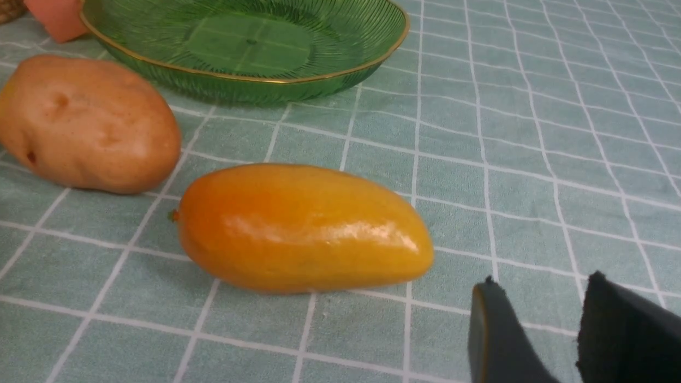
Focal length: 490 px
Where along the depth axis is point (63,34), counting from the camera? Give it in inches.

The camera is 14.9 inches from point (63,34).

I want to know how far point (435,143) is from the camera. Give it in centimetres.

34.8 centimetres from the camera.

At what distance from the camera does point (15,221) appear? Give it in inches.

Roughly 10.0 inches from the viewpoint.

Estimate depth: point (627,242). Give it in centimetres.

Point (627,242) sits about 30.0 centimetres away.

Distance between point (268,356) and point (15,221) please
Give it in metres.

Roughly 0.149 metres.

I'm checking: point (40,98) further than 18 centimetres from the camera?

Yes.

